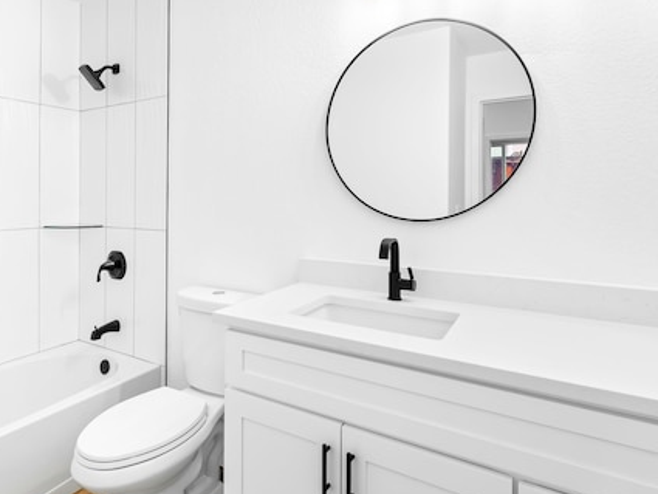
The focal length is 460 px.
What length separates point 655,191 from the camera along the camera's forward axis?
4.27 ft

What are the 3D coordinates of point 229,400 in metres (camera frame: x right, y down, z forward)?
(-0.29, 0.44, 1.27)

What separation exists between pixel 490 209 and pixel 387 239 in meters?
0.32

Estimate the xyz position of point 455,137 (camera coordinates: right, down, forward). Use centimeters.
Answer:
(39, -34, 152)

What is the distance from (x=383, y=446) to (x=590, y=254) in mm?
795

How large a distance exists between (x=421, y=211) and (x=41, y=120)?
1.92 metres

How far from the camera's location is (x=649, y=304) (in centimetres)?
129

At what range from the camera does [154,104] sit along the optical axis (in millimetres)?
2101

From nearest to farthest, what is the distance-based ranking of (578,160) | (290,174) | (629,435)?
1. (629,435)
2. (578,160)
3. (290,174)

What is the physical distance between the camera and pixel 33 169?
7.05 feet

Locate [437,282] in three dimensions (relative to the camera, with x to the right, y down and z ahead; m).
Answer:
(0.34, 0.12, 1.54)

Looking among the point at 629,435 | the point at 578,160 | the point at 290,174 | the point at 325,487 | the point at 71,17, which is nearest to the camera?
the point at 629,435

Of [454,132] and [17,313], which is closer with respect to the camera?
[454,132]

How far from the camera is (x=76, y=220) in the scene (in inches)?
93.6

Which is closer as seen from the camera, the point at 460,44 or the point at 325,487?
the point at 325,487

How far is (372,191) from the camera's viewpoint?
1640mm

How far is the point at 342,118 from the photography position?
5.51ft

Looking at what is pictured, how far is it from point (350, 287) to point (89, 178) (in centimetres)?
160

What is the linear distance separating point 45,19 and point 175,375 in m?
1.87

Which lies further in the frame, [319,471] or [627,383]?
[319,471]

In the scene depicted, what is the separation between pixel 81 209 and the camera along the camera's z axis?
2.37 m

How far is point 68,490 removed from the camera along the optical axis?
5.68 feet

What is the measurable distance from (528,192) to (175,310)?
1513 millimetres
